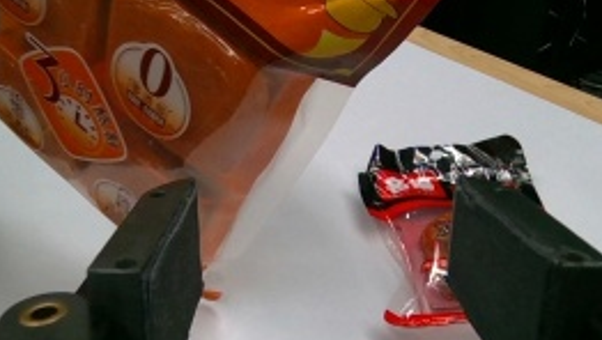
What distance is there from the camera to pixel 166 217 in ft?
0.277

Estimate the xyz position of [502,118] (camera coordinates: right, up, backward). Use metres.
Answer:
(0.167, 0.043, -0.421)

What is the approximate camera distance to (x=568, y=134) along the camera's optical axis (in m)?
0.399

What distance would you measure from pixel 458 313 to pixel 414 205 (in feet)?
0.258

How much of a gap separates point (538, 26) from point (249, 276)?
1527 mm

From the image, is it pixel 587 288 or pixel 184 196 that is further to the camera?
pixel 184 196

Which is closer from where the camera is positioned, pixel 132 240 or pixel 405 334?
pixel 132 240

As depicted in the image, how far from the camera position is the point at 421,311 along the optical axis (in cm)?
26.6

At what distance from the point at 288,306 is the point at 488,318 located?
0.650 ft

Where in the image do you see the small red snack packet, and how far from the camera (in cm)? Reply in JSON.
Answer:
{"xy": [423, 210], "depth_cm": 31.1}

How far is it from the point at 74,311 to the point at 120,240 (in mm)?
14

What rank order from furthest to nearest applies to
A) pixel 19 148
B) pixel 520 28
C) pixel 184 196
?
pixel 520 28, pixel 19 148, pixel 184 196

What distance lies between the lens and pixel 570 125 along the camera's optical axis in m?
0.409

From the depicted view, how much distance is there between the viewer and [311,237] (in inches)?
12.48

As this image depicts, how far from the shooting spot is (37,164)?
0.388 m

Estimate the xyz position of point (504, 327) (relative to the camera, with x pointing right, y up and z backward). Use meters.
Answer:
(0.033, -0.026, -0.082)

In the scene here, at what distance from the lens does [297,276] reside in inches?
11.51

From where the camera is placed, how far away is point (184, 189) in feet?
0.312

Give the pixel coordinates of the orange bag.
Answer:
(143, 31)
